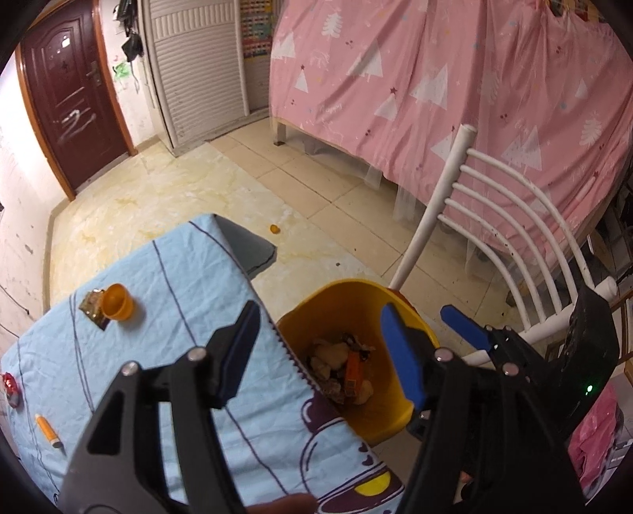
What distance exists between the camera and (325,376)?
0.42 meters

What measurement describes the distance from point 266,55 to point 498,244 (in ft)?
7.58

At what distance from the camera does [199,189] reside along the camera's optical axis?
4.752 ft

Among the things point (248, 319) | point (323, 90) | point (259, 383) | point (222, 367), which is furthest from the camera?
point (323, 90)

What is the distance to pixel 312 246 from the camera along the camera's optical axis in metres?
1.21

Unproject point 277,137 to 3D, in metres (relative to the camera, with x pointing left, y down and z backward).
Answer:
(0.329, -0.864, -1.716)

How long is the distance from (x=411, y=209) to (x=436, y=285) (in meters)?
0.42

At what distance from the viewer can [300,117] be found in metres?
1.41

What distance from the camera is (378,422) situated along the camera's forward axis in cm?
28.5

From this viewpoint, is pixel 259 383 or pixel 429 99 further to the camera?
pixel 429 99

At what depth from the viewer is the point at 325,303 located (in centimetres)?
38.7

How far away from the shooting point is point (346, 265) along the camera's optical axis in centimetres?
116.1

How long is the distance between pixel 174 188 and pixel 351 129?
1.24 meters

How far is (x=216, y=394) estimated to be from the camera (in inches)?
2.40

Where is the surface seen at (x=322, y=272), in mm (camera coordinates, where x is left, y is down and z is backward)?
(-12, 105, -1132)

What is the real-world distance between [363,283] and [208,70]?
2.02 m

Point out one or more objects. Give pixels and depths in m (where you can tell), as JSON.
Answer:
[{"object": "small orange scrap", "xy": [273, 229], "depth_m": 1.273}, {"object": "pink curtain", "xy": [455, 79], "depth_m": 0.731}, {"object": "orange box", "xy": [351, 369], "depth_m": 0.435}, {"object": "yellow bin", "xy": [316, 320], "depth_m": 0.417}, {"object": "orange marker", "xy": [48, 431]}, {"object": "orange cup", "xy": [116, 302], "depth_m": 0.196}]
